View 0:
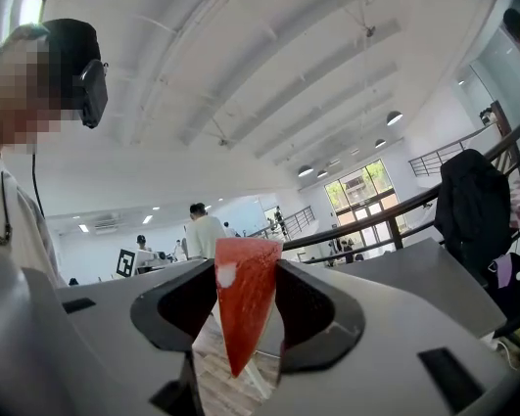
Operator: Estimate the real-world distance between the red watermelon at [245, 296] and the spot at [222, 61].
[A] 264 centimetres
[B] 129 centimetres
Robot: [A] 264 centimetres
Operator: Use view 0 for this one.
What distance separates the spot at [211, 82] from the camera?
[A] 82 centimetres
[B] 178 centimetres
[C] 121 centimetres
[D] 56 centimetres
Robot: [B] 178 centimetres
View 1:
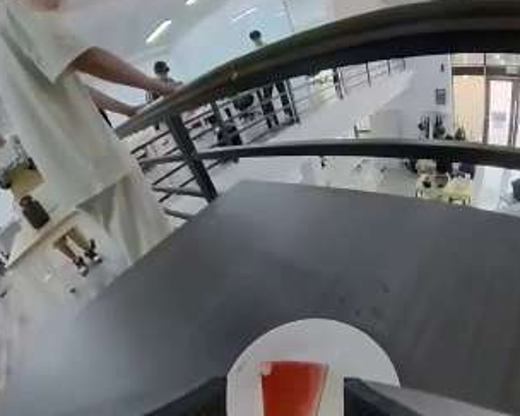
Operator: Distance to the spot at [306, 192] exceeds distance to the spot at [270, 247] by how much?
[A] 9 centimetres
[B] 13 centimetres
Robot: [A] 9 centimetres
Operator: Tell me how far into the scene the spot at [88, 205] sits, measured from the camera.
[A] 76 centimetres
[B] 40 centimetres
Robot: [A] 76 centimetres
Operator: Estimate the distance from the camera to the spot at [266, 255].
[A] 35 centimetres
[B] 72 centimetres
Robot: [A] 35 centimetres
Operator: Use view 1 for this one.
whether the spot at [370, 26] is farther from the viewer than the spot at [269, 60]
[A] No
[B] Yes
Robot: [A] No
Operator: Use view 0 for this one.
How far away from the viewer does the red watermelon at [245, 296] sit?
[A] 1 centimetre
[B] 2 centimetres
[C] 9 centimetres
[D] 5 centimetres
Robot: [C] 9 centimetres
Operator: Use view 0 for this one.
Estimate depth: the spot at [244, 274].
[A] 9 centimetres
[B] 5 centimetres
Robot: [A] 9 centimetres
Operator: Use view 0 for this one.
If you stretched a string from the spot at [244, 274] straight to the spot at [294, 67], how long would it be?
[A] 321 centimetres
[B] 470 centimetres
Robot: [A] 321 centimetres
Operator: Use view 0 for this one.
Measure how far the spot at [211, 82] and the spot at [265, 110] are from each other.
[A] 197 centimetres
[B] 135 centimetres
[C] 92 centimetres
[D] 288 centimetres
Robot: [B] 135 centimetres
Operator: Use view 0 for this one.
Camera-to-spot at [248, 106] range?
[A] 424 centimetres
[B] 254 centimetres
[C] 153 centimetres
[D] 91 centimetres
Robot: [B] 254 centimetres
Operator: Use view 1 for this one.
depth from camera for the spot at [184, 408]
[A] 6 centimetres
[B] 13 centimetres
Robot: [A] 6 centimetres
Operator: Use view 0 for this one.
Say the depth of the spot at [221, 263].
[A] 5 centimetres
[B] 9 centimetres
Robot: [B] 9 centimetres
